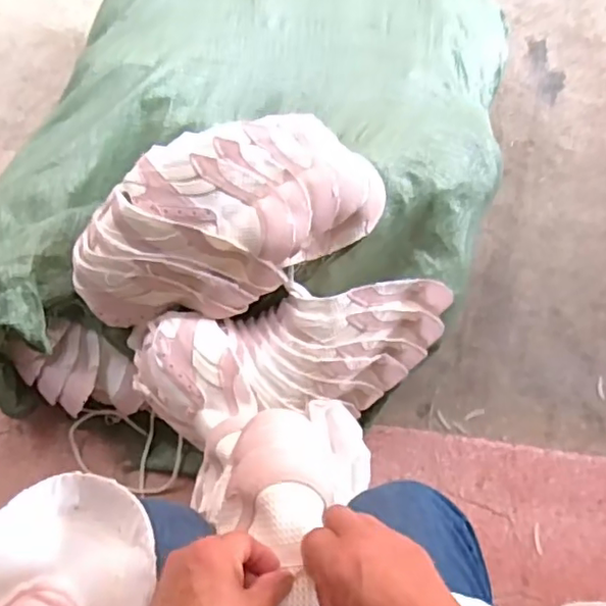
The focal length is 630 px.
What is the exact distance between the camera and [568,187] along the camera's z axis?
1.237 metres

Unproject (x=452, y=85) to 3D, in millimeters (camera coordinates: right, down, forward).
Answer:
(219, -319, 923)

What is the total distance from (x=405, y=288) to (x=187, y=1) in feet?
1.892

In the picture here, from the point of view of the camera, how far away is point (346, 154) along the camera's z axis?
0.794 m

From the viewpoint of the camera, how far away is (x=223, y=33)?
0.945 meters

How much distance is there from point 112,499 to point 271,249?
0.357 metres

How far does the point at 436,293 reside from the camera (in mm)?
783

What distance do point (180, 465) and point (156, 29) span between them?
0.645 metres

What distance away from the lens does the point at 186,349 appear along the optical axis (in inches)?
29.25

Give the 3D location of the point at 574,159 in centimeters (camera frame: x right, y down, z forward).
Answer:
(55.0, -29.0, 127.4)

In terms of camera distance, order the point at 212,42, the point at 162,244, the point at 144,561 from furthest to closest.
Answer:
the point at 212,42 → the point at 162,244 → the point at 144,561

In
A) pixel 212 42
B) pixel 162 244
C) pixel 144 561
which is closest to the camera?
pixel 144 561

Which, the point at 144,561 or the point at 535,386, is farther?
the point at 535,386

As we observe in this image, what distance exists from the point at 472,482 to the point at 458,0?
0.733 meters

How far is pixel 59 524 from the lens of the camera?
1.381 ft

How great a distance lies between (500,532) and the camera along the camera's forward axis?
2.890ft

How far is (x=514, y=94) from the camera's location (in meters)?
1.360

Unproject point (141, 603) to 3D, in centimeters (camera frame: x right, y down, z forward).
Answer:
(-9.9, 18.5, 38.7)

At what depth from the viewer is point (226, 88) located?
2.999 feet

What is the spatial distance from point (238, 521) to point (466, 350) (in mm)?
657

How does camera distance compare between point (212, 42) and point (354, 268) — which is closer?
point (354, 268)

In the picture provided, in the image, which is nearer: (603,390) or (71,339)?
(71,339)

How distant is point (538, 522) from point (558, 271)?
0.447m
